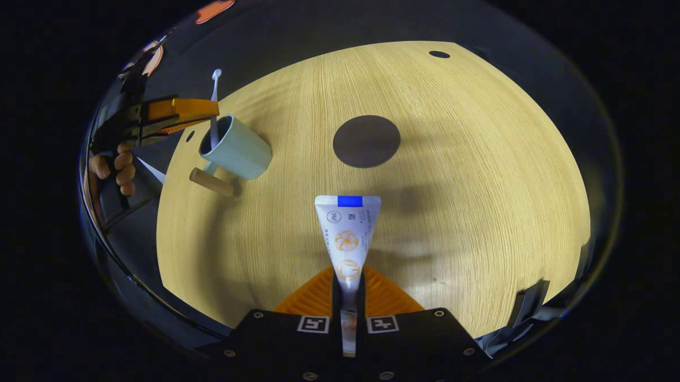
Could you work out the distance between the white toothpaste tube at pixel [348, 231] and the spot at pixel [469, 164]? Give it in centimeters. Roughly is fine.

18cm

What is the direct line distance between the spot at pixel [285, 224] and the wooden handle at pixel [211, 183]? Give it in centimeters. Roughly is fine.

14cm

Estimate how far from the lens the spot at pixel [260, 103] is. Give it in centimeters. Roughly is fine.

39cm

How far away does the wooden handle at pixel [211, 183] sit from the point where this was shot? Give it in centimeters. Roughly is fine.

23cm

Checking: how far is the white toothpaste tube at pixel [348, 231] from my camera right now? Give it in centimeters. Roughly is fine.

12cm

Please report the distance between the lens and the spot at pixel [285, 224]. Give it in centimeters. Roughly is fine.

24cm

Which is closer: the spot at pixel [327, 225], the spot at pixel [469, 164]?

the spot at pixel [327, 225]

